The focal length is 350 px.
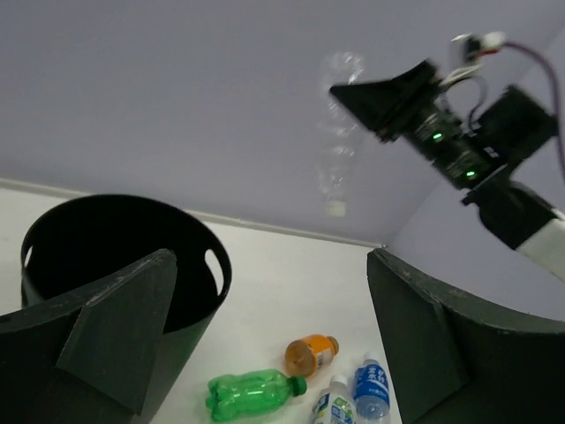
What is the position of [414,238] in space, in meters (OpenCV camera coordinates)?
(0.422, 0.071, 1.122)

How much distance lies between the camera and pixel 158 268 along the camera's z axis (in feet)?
0.428

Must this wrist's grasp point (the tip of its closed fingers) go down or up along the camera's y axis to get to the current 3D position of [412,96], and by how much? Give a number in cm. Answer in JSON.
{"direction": "up", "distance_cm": 15.1}

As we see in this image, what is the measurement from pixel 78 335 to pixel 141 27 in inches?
25.65

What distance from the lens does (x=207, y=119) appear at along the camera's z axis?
729mm

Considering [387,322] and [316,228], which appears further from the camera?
[316,228]

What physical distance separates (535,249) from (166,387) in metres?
0.437

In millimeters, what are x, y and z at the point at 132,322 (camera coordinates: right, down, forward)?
(-48, 33, 108)

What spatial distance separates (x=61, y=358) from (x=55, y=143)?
737 mm

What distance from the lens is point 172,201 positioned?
835 millimetres

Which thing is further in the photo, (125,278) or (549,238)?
(549,238)

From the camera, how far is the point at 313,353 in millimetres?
574

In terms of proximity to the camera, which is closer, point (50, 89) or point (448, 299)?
point (448, 299)

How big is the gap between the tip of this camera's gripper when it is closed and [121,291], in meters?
0.065

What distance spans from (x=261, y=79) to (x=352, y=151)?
35.6 cm

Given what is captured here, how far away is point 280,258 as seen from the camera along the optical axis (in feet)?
2.830

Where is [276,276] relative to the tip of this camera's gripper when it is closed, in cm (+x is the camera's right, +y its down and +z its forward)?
(-1.3, 12.0, 65.3)

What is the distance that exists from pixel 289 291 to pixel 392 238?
56.1cm

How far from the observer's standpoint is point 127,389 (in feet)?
0.345

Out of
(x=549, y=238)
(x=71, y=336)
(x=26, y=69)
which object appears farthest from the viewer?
(x=26, y=69)

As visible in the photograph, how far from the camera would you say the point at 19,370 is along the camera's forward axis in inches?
2.47

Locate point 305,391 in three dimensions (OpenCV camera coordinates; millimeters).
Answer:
(34, 283, 557)

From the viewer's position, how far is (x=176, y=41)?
0.618m

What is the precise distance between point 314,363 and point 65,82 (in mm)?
653

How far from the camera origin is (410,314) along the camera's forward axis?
0.102m

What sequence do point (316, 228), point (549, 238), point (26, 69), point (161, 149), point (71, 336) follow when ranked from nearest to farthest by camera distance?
point (71, 336) → point (549, 238) → point (26, 69) → point (161, 149) → point (316, 228)

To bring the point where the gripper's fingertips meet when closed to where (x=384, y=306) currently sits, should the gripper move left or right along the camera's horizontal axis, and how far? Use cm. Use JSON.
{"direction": "right", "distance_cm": 4.3}
